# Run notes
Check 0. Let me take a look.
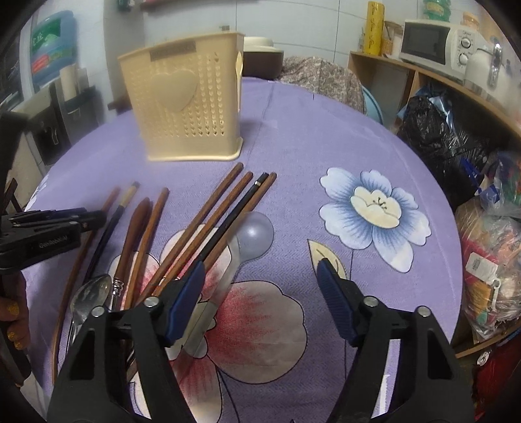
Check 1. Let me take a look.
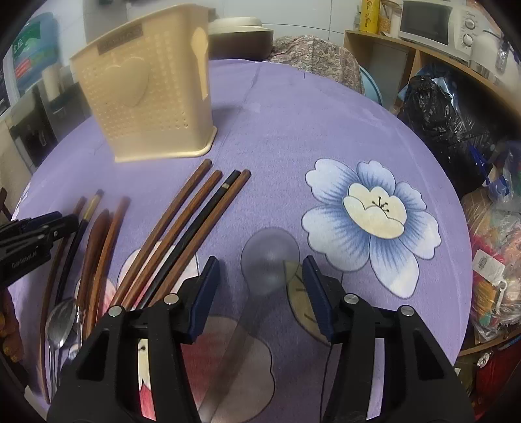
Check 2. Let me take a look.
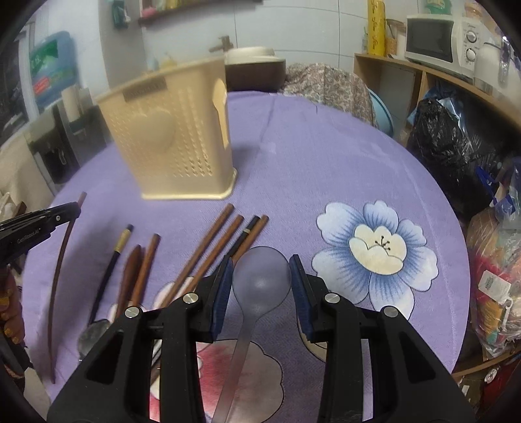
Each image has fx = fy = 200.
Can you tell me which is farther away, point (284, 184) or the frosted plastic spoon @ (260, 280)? point (284, 184)
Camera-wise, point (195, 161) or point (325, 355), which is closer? point (325, 355)
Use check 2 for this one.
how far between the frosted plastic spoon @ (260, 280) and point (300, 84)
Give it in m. 0.77
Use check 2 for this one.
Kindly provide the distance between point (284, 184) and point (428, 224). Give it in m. 0.19
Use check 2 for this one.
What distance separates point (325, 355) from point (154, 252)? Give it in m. 0.18
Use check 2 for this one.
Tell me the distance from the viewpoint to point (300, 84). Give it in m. 0.65
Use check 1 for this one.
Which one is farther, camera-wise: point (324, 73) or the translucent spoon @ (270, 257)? point (324, 73)
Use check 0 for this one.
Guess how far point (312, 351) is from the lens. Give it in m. 0.10
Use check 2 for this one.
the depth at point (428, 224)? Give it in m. 0.18
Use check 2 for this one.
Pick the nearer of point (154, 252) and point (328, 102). point (154, 252)
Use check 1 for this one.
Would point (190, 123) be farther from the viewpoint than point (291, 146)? Nope.
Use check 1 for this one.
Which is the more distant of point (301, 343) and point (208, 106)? point (208, 106)
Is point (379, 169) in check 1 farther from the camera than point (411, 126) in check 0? Nope.
